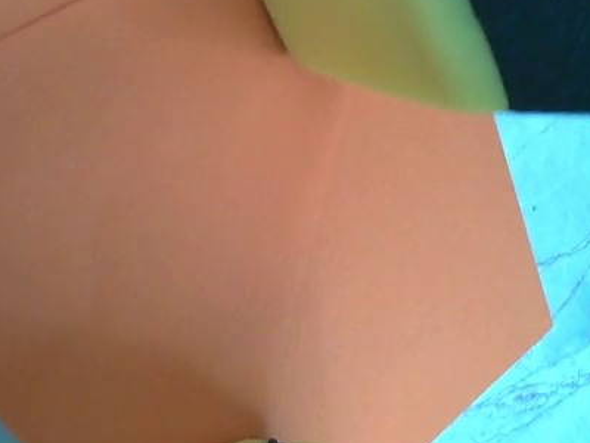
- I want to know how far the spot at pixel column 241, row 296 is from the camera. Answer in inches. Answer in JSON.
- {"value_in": 3.4}
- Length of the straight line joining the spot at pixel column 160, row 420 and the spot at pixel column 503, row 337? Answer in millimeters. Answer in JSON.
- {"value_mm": 73}
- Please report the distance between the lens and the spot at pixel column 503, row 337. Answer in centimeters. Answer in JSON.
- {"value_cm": 11.9}
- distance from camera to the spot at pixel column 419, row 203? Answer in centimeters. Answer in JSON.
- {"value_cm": 10.4}
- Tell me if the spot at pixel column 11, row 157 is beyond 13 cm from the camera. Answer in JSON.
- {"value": false}
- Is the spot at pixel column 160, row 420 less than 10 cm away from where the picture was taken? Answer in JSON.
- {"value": true}
